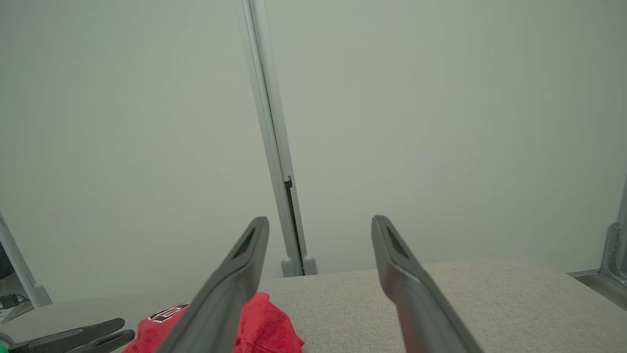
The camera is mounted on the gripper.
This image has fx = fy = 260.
how far away is pixel (546,112) from the camera in this shot
Answer in cm. Tell me briefly. -> Pixel (546,112) lies at roughly 66.1 cm from the camera.
Tell me how far into the scene pixel (452,59) sits, measured from the camera. Answer in cm. Tell me briefly. -> Measured from the camera, pixel (452,59) is 65.5 cm away.
What distance is pixel (385,179) from the camera at (cm)? Tell me briefly. -> The range from the camera to pixel (385,179) is 72.6 cm.
Quick one: depth of pixel (228,129) (cm)? Tell me briefly. -> The camera sees pixel (228,129) at a depth of 72.9 cm.
I want to know how far pixel (107,180) is from the camera. Answer in cm. Tell me briefly. -> From the lens, pixel (107,180) is about 78.0 cm away.
Where along the depth axis is pixel (27,192), counting from the camera (cm)? Tell me briefly. -> Relative to the camera, pixel (27,192) sits at a depth of 80.4 cm.
